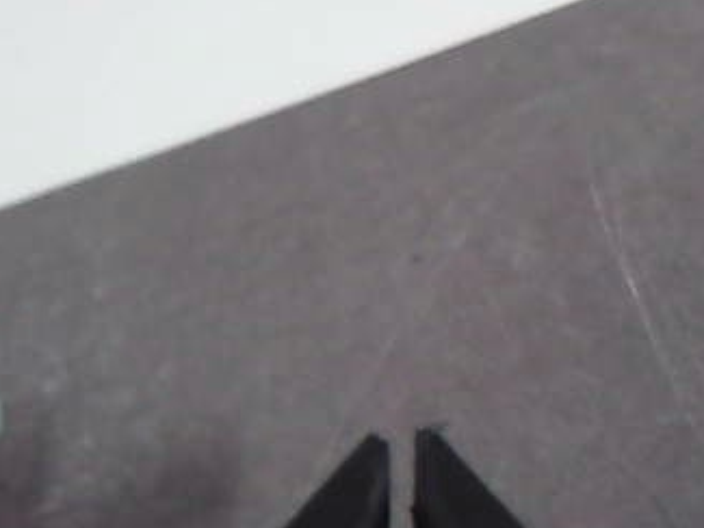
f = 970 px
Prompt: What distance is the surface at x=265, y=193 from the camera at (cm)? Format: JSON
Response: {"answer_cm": 60.2}

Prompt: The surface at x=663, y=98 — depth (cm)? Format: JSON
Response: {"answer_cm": 54.9}

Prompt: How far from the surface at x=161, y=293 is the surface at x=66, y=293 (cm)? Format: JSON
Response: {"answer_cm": 7.0}

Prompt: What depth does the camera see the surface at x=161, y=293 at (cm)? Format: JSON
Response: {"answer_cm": 53.2}

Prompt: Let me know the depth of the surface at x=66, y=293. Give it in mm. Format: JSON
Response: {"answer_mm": 567}

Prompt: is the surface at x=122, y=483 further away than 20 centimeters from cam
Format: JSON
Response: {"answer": true}

